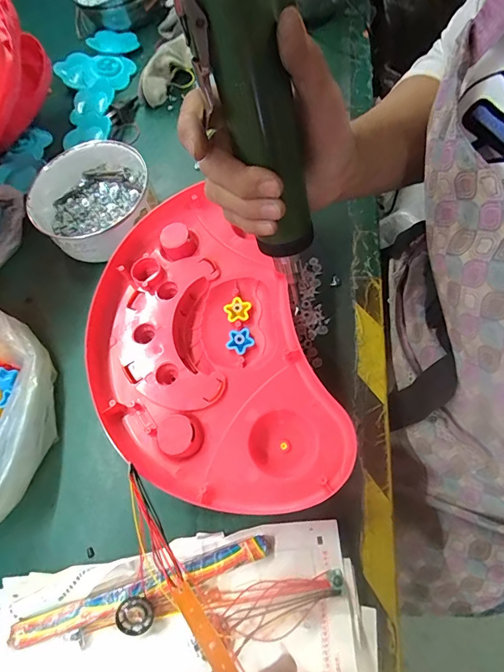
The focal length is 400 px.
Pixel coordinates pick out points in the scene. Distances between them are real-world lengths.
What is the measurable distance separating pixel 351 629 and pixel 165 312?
30.6 centimetres

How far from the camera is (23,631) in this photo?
1.010 ft

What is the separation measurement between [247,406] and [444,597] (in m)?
0.259

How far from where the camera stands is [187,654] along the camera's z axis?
29.6 centimetres

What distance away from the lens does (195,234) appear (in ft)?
1.421

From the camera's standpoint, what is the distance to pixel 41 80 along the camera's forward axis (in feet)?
1.717

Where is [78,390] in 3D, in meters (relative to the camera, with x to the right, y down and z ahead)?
(-0.181, 0.057, 0.417)

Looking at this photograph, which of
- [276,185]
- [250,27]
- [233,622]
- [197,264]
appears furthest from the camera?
[197,264]

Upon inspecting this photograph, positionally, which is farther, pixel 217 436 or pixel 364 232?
pixel 364 232

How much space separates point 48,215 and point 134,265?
188 millimetres

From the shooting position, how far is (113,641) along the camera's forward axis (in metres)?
0.308

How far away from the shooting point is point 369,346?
1.272 ft

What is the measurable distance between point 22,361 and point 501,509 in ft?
1.515

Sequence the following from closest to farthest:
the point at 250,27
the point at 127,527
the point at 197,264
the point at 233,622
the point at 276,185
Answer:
the point at 250,27 → the point at 276,185 → the point at 233,622 → the point at 127,527 → the point at 197,264

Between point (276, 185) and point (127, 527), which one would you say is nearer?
point (276, 185)

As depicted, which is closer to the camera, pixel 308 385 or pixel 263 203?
pixel 263 203

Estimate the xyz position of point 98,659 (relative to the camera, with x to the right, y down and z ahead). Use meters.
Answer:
(-0.116, 0.245, 0.302)

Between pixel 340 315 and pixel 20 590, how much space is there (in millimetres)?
370

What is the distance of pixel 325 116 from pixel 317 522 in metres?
0.293

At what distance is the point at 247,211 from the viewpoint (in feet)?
0.837

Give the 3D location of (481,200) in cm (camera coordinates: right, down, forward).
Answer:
(12.8, -7.6, 22.3)

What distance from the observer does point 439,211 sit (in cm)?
25.7

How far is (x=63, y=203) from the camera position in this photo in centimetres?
49.5
